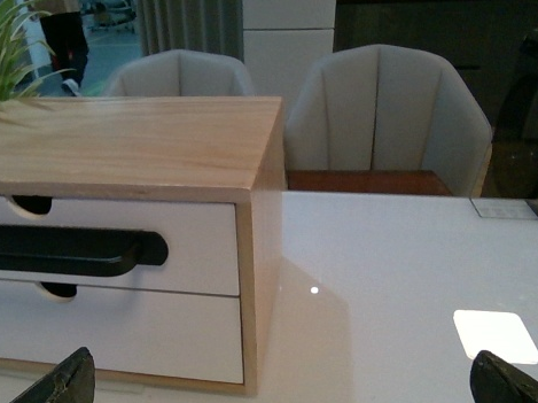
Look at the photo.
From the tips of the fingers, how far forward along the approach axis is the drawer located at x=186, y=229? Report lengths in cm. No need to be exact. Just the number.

23

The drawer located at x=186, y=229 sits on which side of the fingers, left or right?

left

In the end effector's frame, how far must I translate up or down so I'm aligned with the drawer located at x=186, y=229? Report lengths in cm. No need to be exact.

down by 8

